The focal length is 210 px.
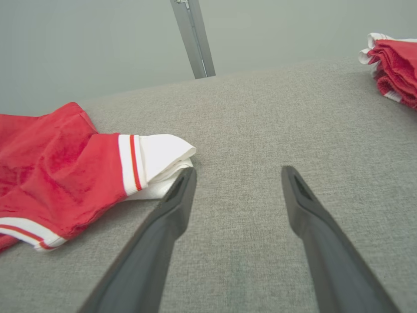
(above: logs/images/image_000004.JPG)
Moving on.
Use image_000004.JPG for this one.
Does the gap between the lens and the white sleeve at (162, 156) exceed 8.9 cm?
yes
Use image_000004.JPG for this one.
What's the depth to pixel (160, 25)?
~64.1 cm
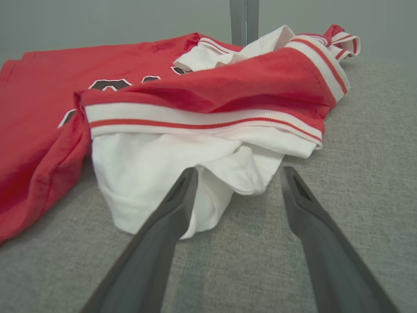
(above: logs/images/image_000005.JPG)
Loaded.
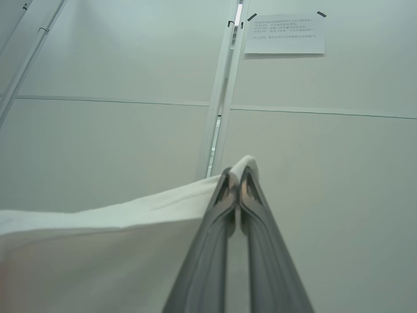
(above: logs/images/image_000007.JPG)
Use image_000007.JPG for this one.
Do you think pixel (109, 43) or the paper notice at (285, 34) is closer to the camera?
the paper notice at (285, 34)
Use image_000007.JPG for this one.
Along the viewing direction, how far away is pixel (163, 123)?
~88.8 cm
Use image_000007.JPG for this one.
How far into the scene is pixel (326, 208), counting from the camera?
~62.7 cm
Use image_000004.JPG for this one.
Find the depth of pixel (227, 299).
~13.5 cm
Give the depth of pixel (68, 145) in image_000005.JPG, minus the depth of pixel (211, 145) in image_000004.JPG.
-9.7 cm
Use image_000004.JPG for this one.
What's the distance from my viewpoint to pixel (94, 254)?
~17.9 cm
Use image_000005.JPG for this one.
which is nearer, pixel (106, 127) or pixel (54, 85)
pixel (106, 127)
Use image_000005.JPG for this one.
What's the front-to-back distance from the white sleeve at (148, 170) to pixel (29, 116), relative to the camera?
~8.9 cm
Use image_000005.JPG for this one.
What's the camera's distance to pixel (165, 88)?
~13.7 cm
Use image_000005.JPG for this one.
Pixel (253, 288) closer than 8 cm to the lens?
no
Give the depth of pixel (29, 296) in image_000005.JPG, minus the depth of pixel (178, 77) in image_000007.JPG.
-83.3 cm
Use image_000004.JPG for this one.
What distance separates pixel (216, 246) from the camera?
~15.7 cm
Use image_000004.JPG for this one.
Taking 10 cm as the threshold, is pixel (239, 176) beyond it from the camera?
yes
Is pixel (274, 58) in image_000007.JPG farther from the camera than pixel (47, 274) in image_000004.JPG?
yes
